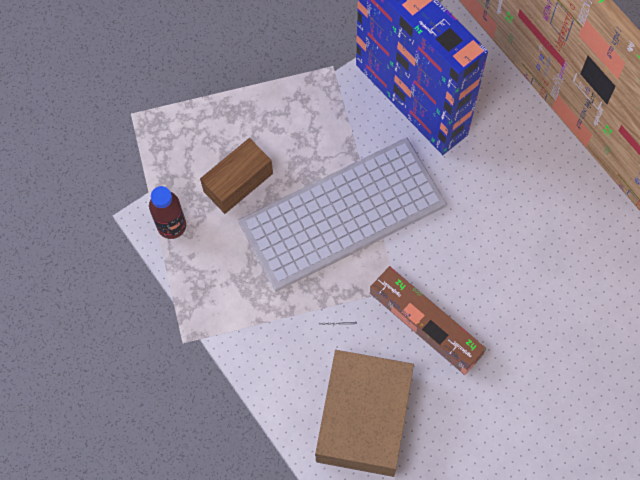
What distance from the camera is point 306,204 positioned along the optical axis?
1.959 m

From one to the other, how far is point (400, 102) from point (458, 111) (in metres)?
0.153

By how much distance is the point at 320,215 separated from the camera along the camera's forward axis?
76.89 inches

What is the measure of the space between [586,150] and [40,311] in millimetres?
1246

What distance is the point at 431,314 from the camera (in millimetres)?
1873

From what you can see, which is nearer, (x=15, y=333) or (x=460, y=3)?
(x=460, y=3)

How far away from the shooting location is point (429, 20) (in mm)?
1760

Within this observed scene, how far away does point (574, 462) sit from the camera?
1.838 meters

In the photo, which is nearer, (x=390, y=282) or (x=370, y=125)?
(x=390, y=282)

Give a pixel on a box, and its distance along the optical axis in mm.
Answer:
(427, 320), 1870 mm

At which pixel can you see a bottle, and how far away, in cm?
(167, 213), 187.0 cm

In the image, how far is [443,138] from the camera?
1.948 m

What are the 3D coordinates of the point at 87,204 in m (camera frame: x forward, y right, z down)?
(2.741, -0.507, -0.077)

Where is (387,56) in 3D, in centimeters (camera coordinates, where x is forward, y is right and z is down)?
(191.3, 10.3, -27.9)

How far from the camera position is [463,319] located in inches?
75.29

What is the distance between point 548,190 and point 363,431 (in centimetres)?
50.0

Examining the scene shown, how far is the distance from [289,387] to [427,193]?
1.219 ft

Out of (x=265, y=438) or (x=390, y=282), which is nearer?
(x=390, y=282)

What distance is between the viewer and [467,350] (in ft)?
6.084
